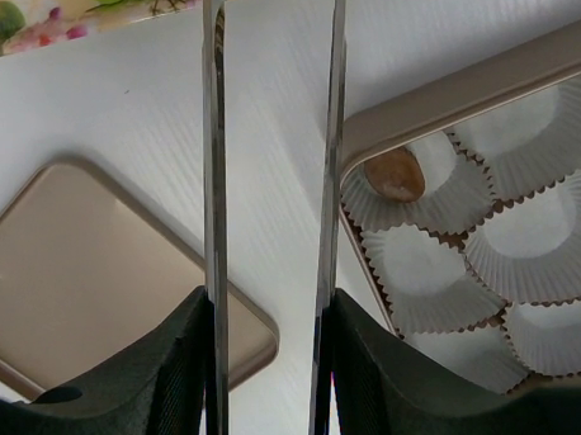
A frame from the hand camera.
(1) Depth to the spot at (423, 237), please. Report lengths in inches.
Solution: 10.0 in
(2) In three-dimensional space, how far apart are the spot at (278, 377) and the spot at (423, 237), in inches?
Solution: 6.1 in
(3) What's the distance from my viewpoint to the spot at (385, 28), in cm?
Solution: 23.7 cm
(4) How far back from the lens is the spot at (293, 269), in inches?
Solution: 11.9 in
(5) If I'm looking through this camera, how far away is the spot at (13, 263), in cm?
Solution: 31.5 cm
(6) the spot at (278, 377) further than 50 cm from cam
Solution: No
